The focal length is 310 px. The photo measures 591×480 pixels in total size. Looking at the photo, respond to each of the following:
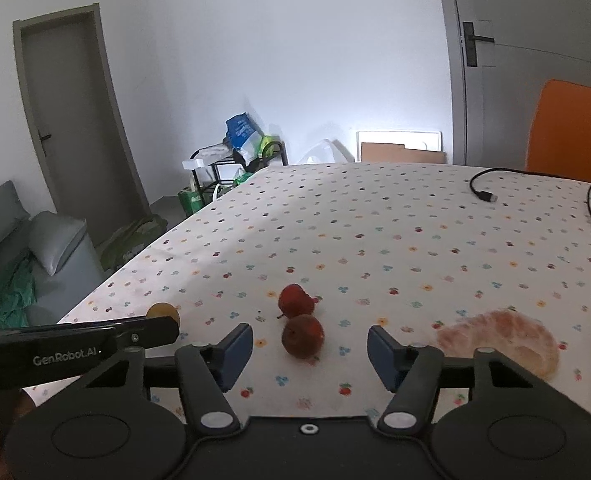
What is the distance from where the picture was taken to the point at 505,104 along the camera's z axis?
1152 mm

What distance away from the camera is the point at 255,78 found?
1721 millimetres

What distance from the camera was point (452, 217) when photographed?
28.7 centimetres

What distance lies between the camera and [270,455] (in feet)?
0.150

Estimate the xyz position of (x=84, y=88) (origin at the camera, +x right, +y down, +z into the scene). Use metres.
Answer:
(-1.681, -1.218, 1.854)

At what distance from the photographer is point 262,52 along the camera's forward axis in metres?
1.605

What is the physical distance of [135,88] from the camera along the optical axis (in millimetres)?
2148

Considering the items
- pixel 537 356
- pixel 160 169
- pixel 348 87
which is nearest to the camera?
pixel 537 356

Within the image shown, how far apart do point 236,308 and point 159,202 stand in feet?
8.637

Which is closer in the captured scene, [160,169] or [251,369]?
[251,369]

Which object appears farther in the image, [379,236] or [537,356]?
[379,236]

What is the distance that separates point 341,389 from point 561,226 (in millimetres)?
279

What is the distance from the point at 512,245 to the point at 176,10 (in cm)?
240.3

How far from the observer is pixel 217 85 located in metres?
1.850

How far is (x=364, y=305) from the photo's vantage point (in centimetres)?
20.9

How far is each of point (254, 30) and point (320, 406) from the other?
76.89 inches

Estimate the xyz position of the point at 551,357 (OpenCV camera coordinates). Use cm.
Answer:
(14.3, 6.4, 12.1)
